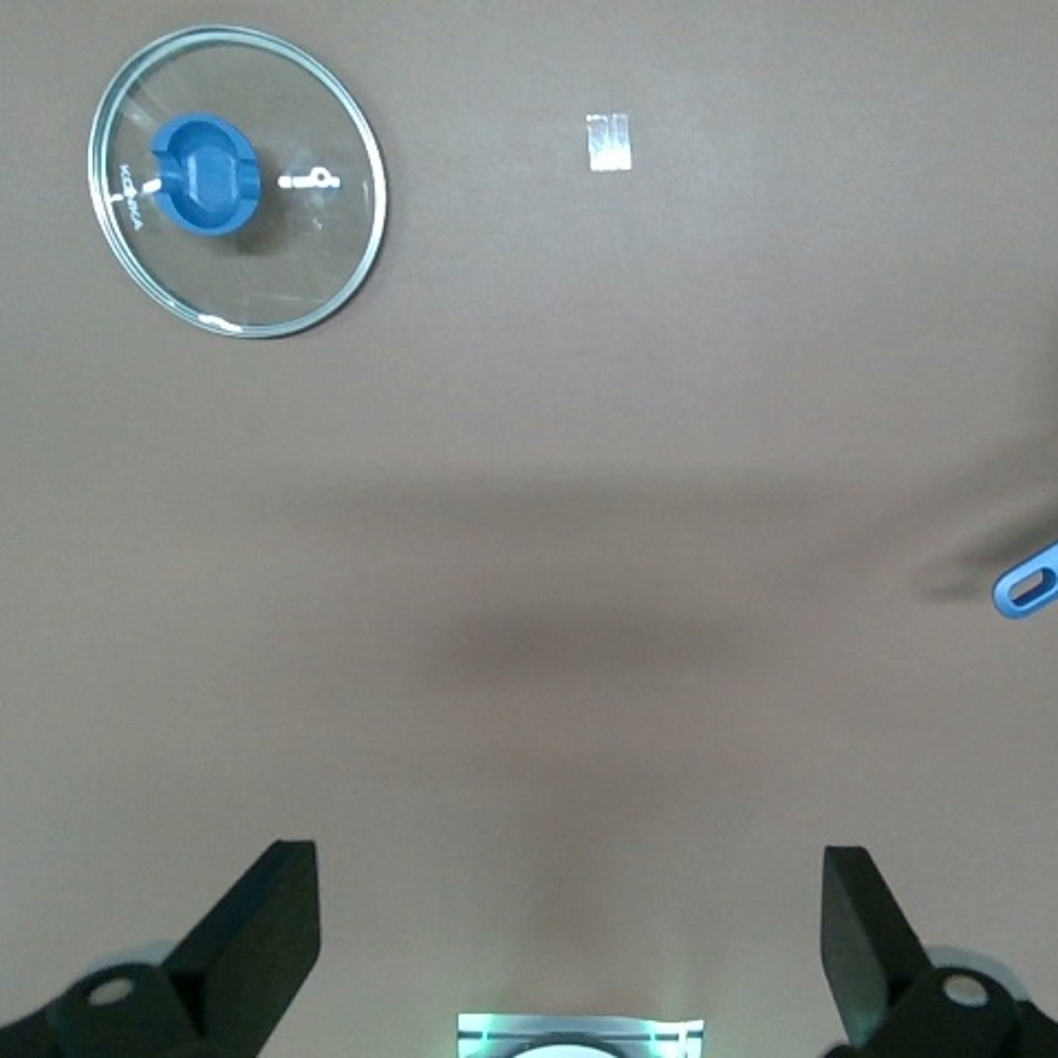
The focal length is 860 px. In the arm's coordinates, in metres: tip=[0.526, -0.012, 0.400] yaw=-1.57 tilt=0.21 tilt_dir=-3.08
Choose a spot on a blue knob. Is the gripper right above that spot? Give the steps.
Blue knob: at (212, 186)
Going straight down, the gripper lands at: (603, 451)
Error right in the image: about -0.207 m
Error up in the image: about 0.160 m
Image right, in the arm's axes = (cos(yaw), sin(yaw)) = (cos(-1.57), sin(-1.57)) = (0.001, -1.000)
Image up, in the arm's axes = (-sin(yaw), cos(yaw)) = (1.000, 0.001)
Move = error right * image right + error up * image up = -0.207 * (0.001, -1.000) + 0.160 * (1.000, 0.001) = (0.160, 0.207) m
Goal = tip + move = (0.526, -0.012) + (0.160, 0.207) = (0.686, 0.195) m
Length of the move = sqrt(0.160^2 + 0.207^2) = 0.262 m
Lined up (within 0.02 m)? 0.262 >= 0.02, so no
